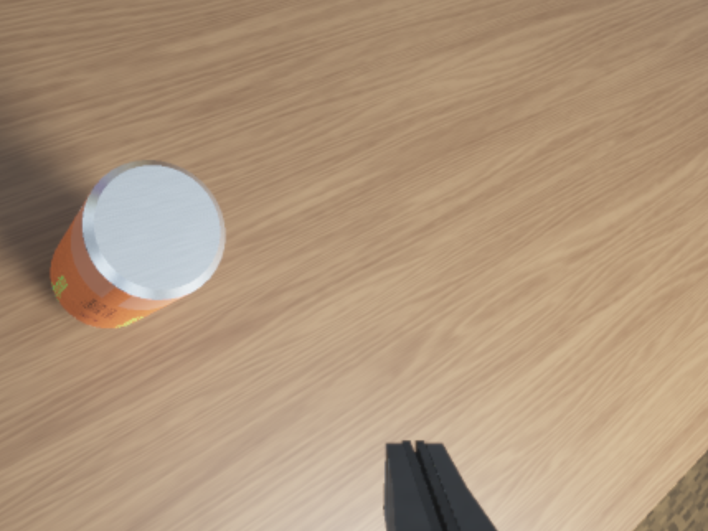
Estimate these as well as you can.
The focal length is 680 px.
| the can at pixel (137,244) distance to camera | 29 cm. |
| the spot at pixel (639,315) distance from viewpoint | 65 cm. |
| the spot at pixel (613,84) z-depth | 70 cm. |
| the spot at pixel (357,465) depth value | 47 cm. |
